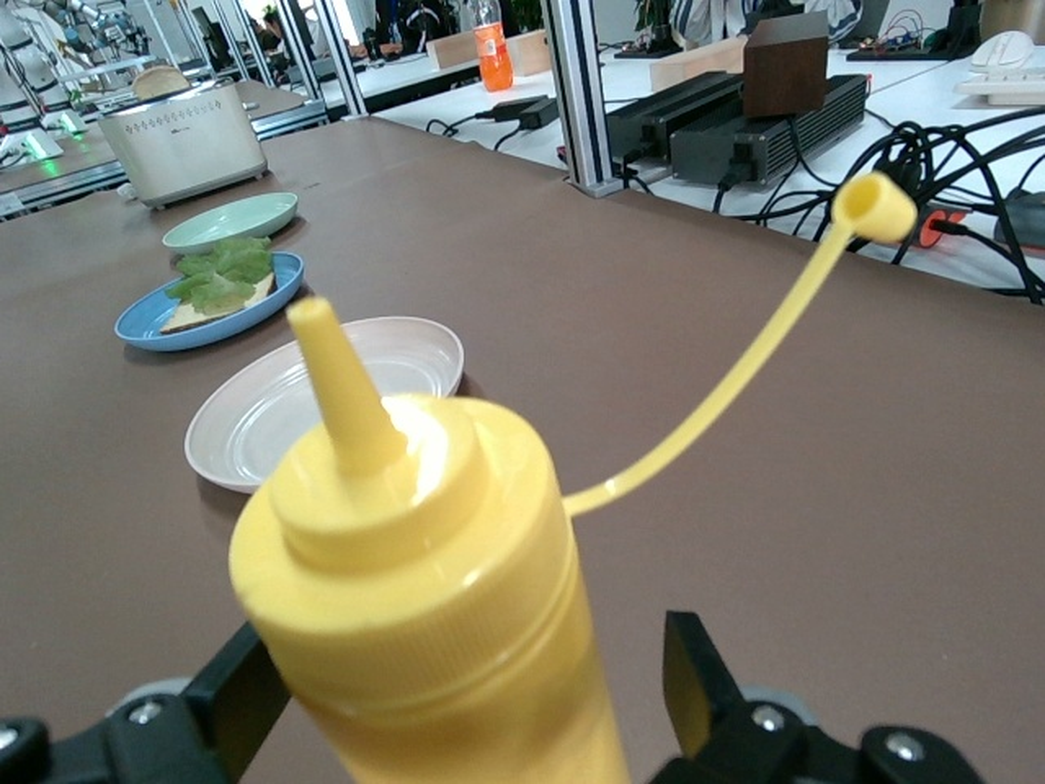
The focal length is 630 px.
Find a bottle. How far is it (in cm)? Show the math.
Location: (404, 564)
Edges: (236, 592), (568, 518)
Size in pixels = sqrt((568 - 236)^2 + (592 - 518)^2) = 340 px
Actual size ≈ 5.5 cm
Depth = focal length * actual size / size in pixels = 630 * 5.5 / 340 = 10.2 cm
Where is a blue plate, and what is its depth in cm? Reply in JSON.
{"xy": [139, 325], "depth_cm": 64.7}
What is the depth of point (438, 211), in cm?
81.7
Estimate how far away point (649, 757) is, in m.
0.223
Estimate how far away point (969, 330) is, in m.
0.388
